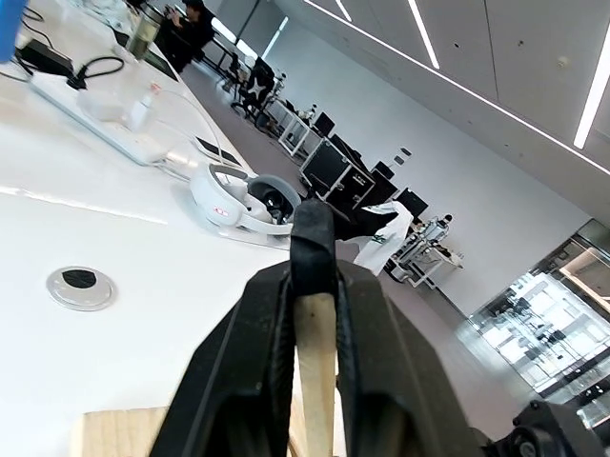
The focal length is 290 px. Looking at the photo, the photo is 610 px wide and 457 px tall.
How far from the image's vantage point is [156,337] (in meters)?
0.305

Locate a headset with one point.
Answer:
[243,200]

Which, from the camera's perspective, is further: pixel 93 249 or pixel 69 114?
pixel 69 114

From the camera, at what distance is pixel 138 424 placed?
0.699 feet

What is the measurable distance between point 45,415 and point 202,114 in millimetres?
1133

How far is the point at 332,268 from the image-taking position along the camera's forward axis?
8.0 centimetres

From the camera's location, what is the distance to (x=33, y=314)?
0.801ft

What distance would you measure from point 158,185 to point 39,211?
0.228 m

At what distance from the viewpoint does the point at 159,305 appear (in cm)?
33.7

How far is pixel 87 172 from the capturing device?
0.432 metres

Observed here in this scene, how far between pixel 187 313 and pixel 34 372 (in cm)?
15.2

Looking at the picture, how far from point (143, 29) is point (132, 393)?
127.5 cm

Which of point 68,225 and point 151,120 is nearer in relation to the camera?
point 68,225

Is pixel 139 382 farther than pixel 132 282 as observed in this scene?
No

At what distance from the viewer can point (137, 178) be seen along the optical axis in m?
0.511

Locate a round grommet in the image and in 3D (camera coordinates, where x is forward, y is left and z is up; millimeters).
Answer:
(79, 287), at (287, 231, -37)

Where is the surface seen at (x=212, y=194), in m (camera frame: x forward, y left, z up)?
(0.528, 0.182, 0.100)

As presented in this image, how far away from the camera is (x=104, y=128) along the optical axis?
518 millimetres

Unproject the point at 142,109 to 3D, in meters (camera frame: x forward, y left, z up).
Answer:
(0.554, 0.324, 0.268)
